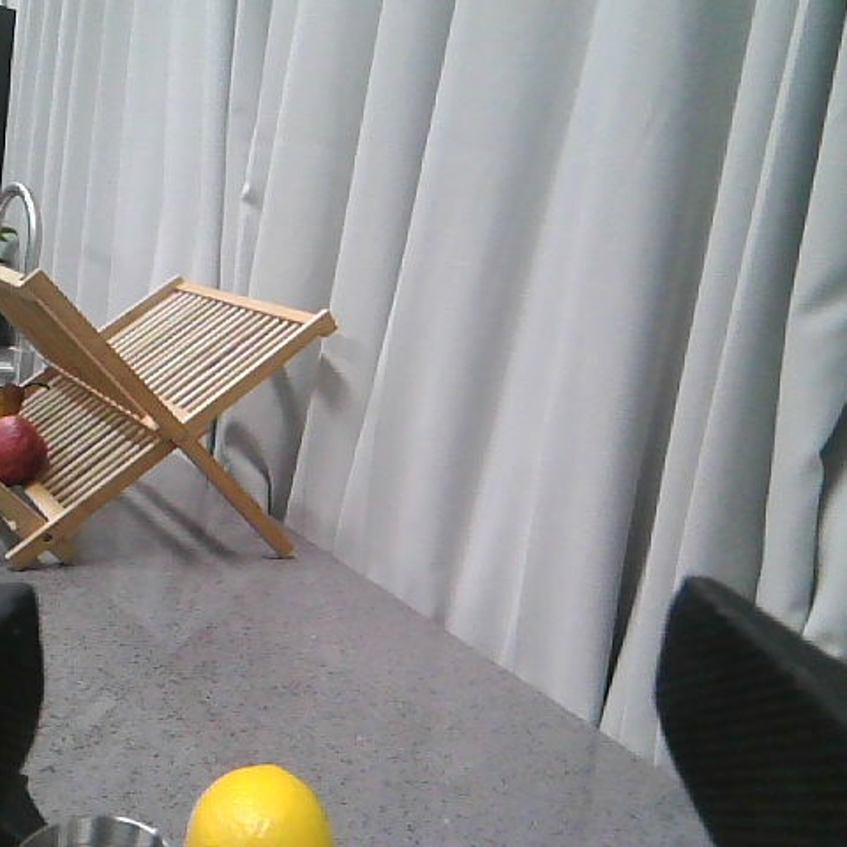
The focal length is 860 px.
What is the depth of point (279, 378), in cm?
108.1
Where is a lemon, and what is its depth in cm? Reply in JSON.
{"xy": [256, 807], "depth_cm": 37.7}
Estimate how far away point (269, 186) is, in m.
1.069
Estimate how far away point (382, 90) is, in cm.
92.9
